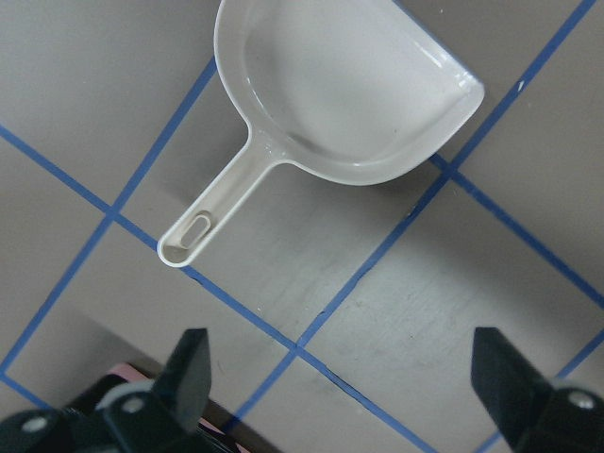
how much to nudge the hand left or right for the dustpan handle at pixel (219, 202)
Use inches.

Left 3.6 inches

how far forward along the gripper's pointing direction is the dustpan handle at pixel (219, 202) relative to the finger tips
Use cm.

21.6 centimetres

